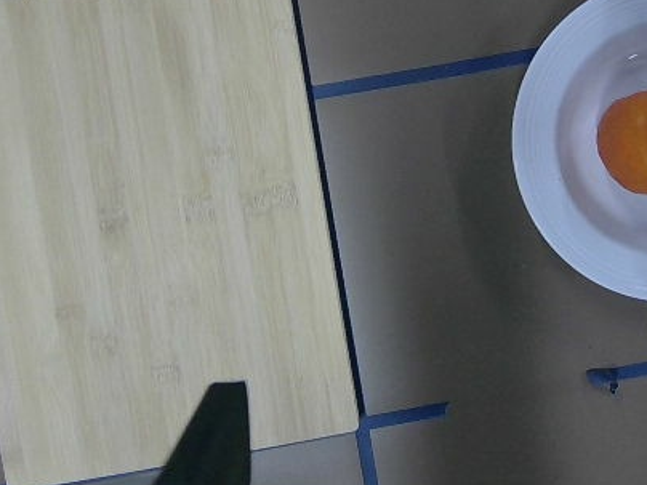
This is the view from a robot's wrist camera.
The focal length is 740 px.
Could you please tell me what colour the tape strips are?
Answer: The tape is blue.
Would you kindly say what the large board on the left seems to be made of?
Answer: It seems to be made of light wood or bamboo.
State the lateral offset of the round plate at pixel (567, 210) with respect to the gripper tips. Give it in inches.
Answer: 3.6 inches to the right
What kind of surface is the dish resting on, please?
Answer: A plain, flat, greyish-brown surface.
